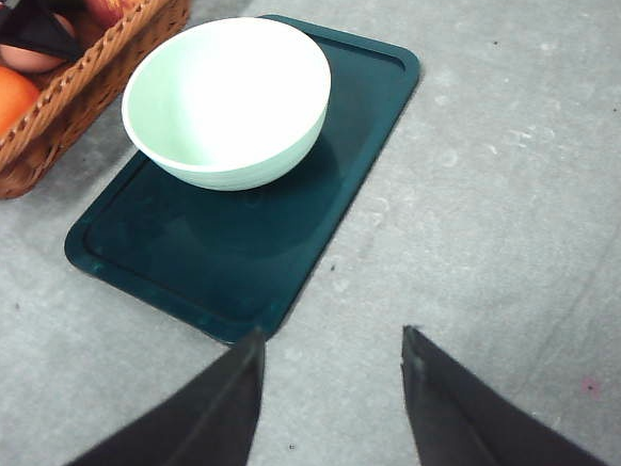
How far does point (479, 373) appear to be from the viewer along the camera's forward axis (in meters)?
0.27

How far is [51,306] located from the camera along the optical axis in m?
0.32

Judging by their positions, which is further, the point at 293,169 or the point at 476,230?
the point at 293,169

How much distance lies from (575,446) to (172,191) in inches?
12.49

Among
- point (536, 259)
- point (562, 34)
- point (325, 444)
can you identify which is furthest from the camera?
point (562, 34)

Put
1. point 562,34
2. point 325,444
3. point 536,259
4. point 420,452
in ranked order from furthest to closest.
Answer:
point 562,34 > point 536,259 > point 325,444 > point 420,452

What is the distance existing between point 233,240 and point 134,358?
92 millimetres

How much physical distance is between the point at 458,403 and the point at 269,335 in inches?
8.27

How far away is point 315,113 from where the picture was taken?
294 millimetres

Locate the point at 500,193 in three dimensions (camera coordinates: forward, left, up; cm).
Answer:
(32.2, -12.9, 2.7)

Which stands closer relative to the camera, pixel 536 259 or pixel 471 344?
pixel 471 344

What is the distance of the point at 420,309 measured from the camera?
0.29 metres

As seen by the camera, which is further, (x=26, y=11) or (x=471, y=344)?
(x=26, y=11)

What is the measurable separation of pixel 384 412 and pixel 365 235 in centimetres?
11.1

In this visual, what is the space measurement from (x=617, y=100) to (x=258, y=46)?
0.874 feet

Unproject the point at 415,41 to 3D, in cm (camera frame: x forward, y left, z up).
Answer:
(40.4, -8.9, 16.2)

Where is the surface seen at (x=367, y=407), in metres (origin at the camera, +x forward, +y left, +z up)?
(0.266, -0.031, -0.096)

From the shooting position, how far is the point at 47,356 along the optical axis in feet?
0.99

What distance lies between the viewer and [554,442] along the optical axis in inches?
2.86

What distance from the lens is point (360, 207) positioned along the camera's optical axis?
329 millimetres

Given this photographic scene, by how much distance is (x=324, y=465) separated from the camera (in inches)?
10.03

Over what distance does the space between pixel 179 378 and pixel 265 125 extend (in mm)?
185

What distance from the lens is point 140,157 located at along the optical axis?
0.37 m
